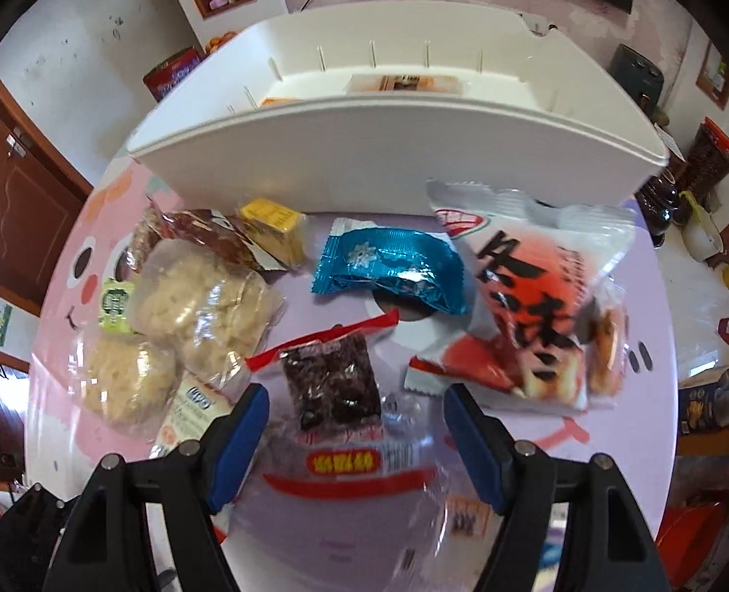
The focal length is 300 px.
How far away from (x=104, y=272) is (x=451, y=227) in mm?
306

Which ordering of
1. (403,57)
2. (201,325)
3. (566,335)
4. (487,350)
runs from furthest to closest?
(403,57), (201,325), (487,350), (566,335)

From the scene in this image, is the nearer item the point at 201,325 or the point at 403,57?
the point at 201,325

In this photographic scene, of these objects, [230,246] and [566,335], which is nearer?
[566,335]

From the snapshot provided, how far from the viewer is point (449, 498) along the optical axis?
0.10 meters

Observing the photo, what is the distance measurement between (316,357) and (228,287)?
0.201 feet

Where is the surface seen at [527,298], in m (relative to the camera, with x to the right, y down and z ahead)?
(0.053, 0.000, 0.086)

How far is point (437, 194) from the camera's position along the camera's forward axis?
0.11 meters

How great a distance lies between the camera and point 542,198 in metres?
0.13

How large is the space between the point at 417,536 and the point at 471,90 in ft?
1.17

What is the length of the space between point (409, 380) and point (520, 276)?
0.07 m

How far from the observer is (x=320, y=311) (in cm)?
16.1

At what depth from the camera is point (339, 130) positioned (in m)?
0.11

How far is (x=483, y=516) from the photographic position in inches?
3.32

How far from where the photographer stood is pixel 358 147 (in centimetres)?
12.3

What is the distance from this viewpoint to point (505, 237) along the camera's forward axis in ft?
0.31

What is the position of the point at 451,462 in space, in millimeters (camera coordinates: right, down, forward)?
(42, 79, 122)

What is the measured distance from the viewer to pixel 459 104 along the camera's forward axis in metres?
0.09

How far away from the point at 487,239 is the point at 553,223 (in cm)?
2.9

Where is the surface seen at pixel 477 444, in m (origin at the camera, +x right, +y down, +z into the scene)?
(0.035, 0.045, 0.078)

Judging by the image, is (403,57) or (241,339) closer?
(241,339)

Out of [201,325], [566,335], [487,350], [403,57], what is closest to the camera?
[566,335]
